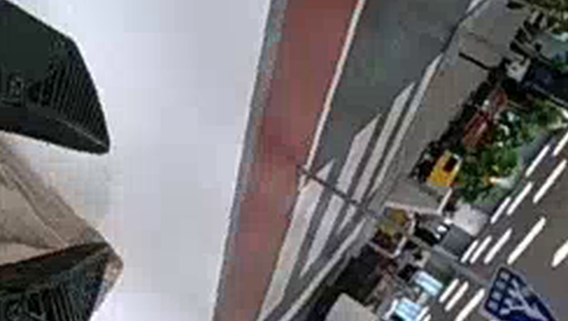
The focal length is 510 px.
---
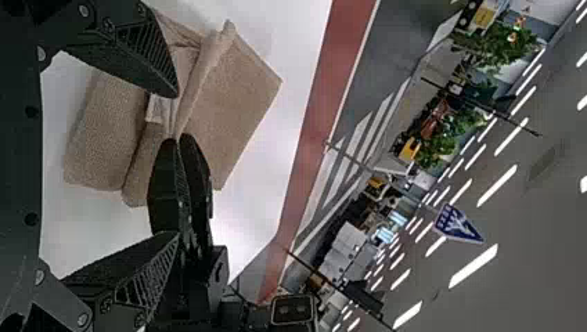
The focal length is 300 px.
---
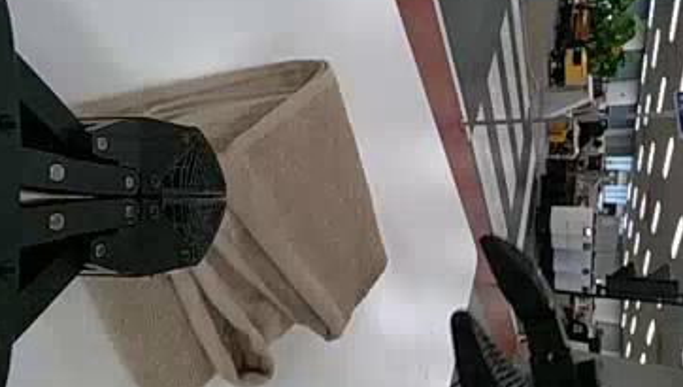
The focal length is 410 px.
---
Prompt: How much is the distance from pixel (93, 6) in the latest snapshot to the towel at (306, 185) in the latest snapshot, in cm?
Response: Approximately 16 centimeters.

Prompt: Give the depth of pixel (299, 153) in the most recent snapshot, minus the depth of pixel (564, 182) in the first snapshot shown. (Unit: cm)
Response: -818 centimeters.

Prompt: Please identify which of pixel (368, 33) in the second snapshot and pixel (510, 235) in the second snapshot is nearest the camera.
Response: Pixel (368, 33) in the second snapshot.

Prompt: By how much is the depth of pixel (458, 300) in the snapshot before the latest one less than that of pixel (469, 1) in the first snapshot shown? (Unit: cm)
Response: 152 centimeters.

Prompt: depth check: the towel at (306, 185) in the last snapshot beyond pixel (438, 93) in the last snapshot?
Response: No.

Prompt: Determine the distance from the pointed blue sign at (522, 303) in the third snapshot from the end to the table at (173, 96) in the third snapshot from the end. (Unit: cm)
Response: Approximately 328 centimeters.

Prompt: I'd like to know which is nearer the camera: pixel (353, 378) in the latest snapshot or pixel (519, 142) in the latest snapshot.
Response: Pixel (353, 378) in the latest snapshot.

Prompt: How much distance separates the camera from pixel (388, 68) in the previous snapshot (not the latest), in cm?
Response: Approximately 436 centimeters.

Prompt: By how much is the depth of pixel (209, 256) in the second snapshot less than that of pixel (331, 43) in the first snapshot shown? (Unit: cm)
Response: 271 centimeters.

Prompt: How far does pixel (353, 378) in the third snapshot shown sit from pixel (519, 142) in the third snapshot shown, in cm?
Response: Approximately 623 centimeters.

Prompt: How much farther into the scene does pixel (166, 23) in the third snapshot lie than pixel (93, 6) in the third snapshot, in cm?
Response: Approximately 4 centimeters.

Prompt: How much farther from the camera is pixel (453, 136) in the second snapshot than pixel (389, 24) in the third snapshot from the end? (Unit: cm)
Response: 641 centimeters.

